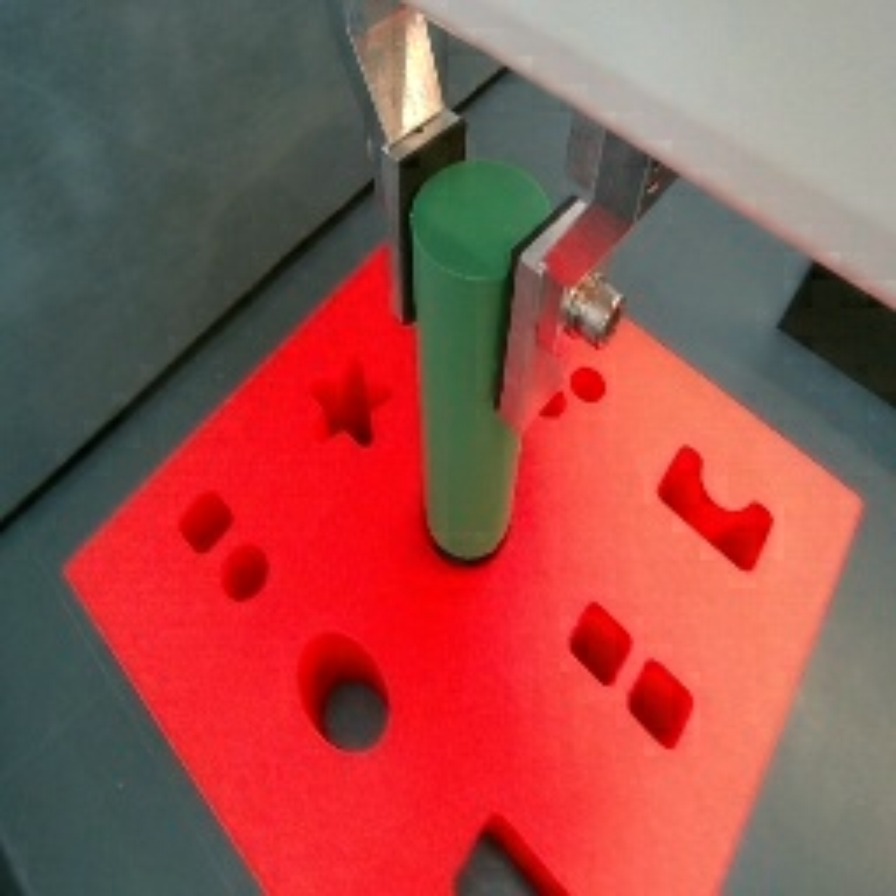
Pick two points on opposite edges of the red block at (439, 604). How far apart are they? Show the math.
Real span ~ 24.8 cm
Edges: (141, 492), (777, 731)
Span in the image = sqrt((777 - 141)**2 + (731 - 492)**2) = 679 px
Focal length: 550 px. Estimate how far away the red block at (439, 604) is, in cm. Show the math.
Distance from the camera = focal length * real span / span in the image = 550 * 24.8 / 679 = 20.1 cm
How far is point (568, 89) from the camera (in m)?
0.076
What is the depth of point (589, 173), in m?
0.114
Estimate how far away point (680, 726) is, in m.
0.193
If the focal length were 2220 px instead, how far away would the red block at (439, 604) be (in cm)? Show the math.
Distance from the camera = focal length * real span / span in the image = 2220 * 24.8 / 679 = 81.1 cm
